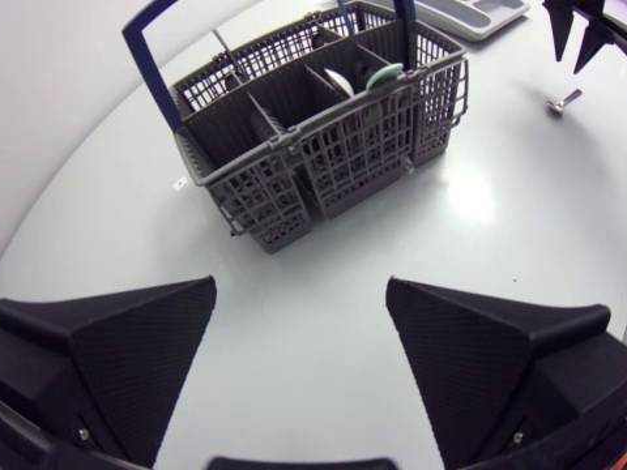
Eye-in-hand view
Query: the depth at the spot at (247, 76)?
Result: about 24.8 centimeters
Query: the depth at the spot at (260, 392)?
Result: about 21.3 centimeters
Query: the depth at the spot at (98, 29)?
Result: about 36.3 centimeters
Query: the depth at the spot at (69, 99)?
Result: about 40.4 centimeters
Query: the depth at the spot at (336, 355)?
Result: about 21.5 centimeters
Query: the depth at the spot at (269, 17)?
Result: about 51.1 centimeters
